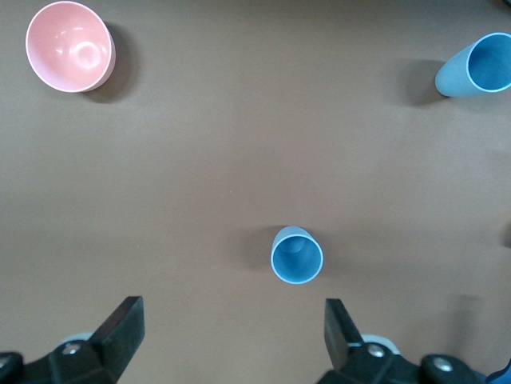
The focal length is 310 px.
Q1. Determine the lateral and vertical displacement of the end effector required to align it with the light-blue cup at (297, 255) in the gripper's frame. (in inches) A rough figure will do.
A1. right 3 inches and down 4 inches

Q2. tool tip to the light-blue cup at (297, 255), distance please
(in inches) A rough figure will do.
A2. 16 inches

